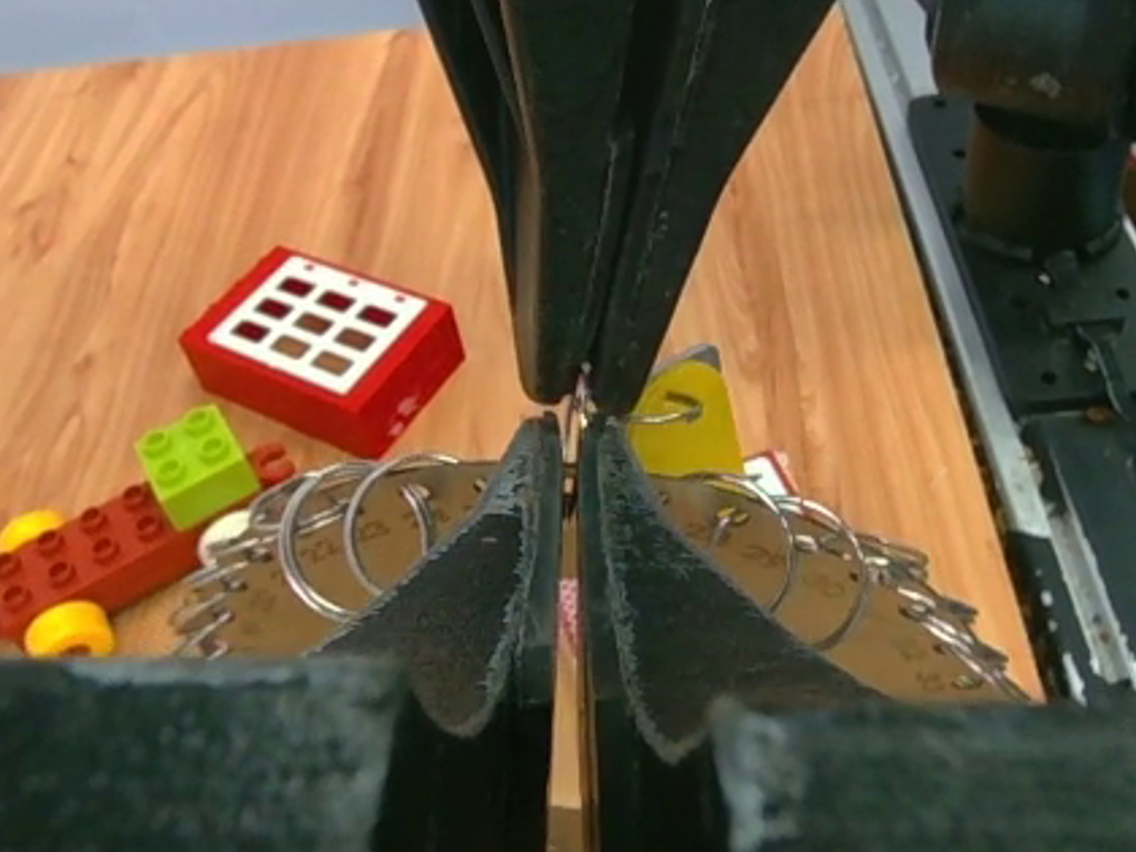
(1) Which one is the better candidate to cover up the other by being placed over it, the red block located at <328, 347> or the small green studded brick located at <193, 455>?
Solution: the red block
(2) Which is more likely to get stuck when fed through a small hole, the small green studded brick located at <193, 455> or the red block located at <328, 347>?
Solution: the red block
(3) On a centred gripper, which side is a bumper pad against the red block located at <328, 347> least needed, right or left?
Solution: right
